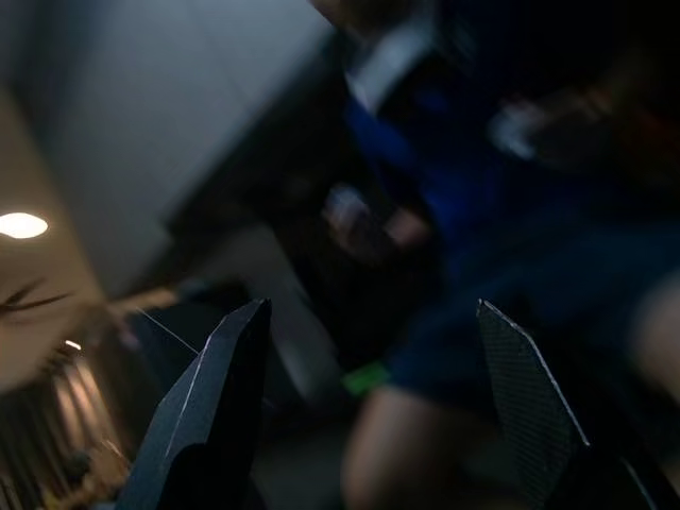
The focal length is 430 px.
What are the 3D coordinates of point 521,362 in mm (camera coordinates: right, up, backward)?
(37, -23, -87)

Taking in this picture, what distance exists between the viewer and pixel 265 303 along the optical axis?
10.7cm

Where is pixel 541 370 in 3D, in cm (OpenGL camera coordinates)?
(3.7, -2.3, -7.9)

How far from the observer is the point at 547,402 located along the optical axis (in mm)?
77

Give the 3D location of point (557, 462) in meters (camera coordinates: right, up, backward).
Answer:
(0.037, -0.037, -0.073)

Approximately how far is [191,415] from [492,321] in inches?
2.82

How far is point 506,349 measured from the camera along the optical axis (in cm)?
9.6

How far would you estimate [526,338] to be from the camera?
8.5 centimetres

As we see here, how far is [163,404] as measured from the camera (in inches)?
2.81

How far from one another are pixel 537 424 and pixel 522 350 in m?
0.014

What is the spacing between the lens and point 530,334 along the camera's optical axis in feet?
0.280

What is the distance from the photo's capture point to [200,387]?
7.4cm

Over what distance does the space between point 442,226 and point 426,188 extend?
0.249ft

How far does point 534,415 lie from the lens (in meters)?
0.082

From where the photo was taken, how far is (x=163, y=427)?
0.220 ft
